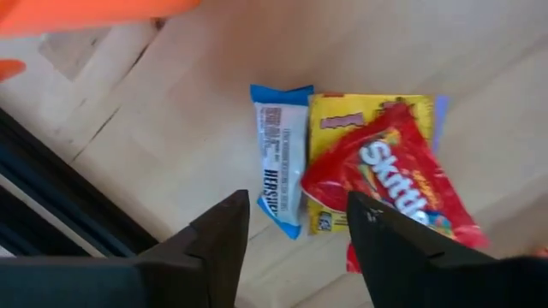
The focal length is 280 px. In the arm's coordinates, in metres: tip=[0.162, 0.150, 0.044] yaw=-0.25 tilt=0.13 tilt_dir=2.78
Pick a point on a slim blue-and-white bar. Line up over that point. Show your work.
Slim blue-and-white bar: pixel (276, 158)
Where the gripper would land: (304, 169)
Offset right in the picture: about -0.016 m
Offset up in the picture: about 0.005 m
Picture right, in the arm's axes = (cos(yaw), sin(yaw)) = (cos(-0.25), sin(-0.25)) = (0.969, -0.247)
Picture up, in the arm's axes = (-sin(yaw), cos(yaw)) = (0.247, 0.969)
Move = offset right * picture right + offset up * picture up = -0.016 * (0.969, -0.247) + 0.005 * (0.247, 0.969) = (-0.014, 0.009) m
Goal = tip + move = (0.162, 0.150) + (-0.014, 0.009) = (0.148, 0.159) m
Length of the move = sqrt((-0.014)^2 + 0.009^2) = 0.017 m
Lined up before moving (within 0.02 m)? 0.017 < 0.02, so yes
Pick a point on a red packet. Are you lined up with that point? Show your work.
Red packet: pixel (390, 185)
Where the gripper would land: (304, 169)
Offset right in the picture: about 0.042 m
Offset up in the picture: about -0.005 m
Picture right, in the arm's axes = (cos(yaw), sin(yaw)) = (cos(-0.25), sin(-0.25)) = (0.969, -0.247)
Picture up, in the arm's axes = (-sin(yaw), cos(yaw)) = (0.247, 0.969)
Move = offset right * picture right + offset up * picture up = 0.042 * (0.969, -0.247) + (-0.005) * (0.247, 0.969) = (0.039, -0.015) m
Goal = tip + move = (0.162, 0.150) + (0.039, -0.015) = (0.201, 0.135) m
Length of the move = sqrt(0.039^2 + (-0.015)^2) = 0.042 m
Lined up (within 0.02 m)? 0.042 >= 0.02, so no
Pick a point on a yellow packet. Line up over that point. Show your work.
Yellow packet: pixel (343, 128)
Where the gripper would land: (304, 169)
Offset right in the picture: about 0.020 m
Offset up in the picture: about 0.020 m
Picture right, in the arm's axes = (cos(yaw), sin(yaw)) = (cos(-0.25), sin(-0.25)) = (0.969, -0.247)
Picture up, in the arm's axes = (-sin(yaw), cos(yaw)) = (0.247, 0.969)
Move = offset right * picture right + offset up * picture up = 0.020 * (0.969, -0.247) + 0.020 * (0.247, 0.969) = (0.024, 0.014) m
Goal = tip + move = (0.162, 0.150) + (0.024, 0.014) = (0.186, 0.164) m
Length of the move = sqrt(0.024^2 + 0.014^2) = 0.028 m
Lined up before moving (within 0.02 m)? 0.028 >= 0.02, so no
